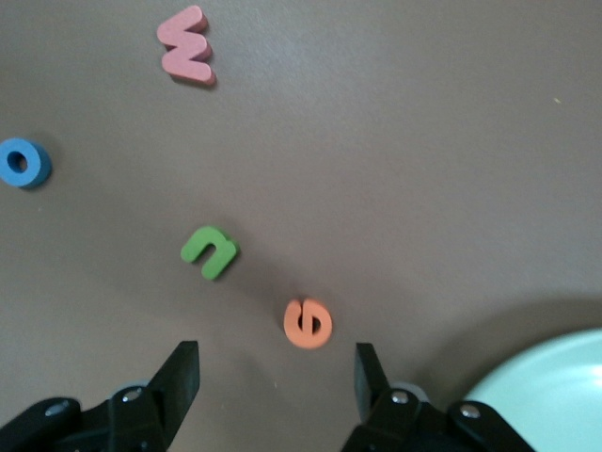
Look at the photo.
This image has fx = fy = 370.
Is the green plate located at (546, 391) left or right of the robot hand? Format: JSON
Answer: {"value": "right"}
